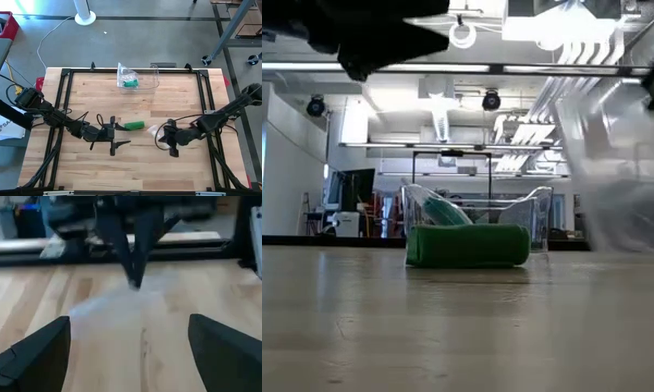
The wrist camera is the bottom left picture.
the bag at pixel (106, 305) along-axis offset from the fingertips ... 31.9 cm
